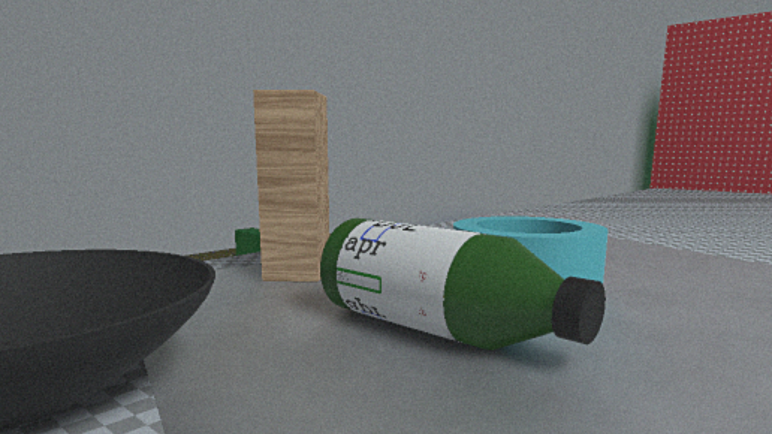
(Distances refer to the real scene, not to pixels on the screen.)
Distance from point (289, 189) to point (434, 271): 17.8 cm
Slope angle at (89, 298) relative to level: 40 degrees
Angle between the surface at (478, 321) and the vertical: 15 degrees
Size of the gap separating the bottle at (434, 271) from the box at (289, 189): 6.9 cm
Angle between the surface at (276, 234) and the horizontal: 90 degrees
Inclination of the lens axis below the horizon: 7 degrees
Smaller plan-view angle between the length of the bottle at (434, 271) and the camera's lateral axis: 43 degrees
